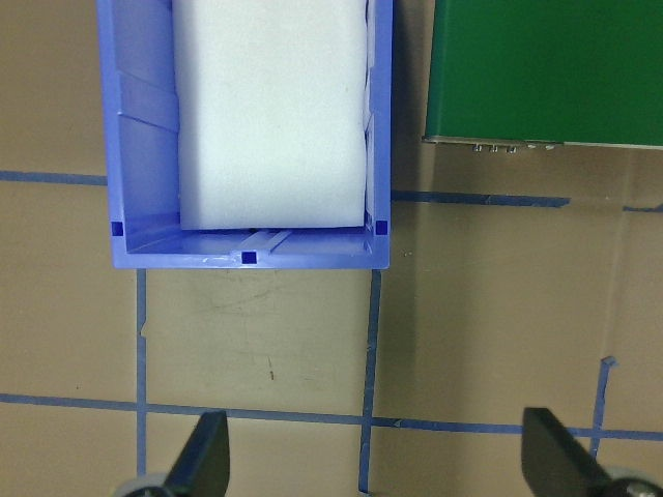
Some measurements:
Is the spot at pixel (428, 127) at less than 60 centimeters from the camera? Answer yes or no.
Yes.
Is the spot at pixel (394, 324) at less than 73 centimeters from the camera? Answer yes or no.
Yes.
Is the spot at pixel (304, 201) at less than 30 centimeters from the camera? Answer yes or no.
No.
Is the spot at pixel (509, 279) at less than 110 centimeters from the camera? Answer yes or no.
Yes.
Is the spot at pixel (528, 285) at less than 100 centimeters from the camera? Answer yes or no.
Yes.
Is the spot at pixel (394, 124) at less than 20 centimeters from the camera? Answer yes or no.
No.
